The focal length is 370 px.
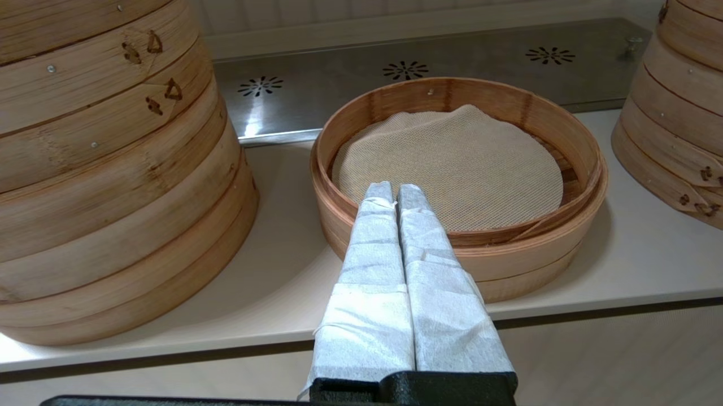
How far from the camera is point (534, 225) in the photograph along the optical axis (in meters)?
0.27

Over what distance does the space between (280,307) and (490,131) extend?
281 millimetres

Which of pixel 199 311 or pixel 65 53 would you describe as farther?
pixel 199 311

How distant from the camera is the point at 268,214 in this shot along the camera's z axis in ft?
1.32

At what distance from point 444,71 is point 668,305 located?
0.46 m

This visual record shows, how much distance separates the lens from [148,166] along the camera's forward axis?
25.6 centimetres

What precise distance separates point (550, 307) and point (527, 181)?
0.372ft

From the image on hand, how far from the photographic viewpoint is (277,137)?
0.51 metres

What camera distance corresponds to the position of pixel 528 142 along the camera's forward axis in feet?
1.25

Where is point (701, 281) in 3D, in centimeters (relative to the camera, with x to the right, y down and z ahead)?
(28.1, 6.1, 30.4)

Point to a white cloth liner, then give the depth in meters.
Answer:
[452,166], 0.361 meters

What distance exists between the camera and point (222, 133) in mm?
326

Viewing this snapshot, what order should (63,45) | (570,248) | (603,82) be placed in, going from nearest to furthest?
(63,45) < (570,248) < (603,82)

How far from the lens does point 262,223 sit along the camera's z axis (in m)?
0.40

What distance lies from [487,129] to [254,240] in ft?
0.90

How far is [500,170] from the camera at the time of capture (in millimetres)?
353

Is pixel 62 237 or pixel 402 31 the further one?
pixel 402 31

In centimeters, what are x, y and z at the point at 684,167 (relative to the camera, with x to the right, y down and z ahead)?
(29.0, -3.7, 33.0)
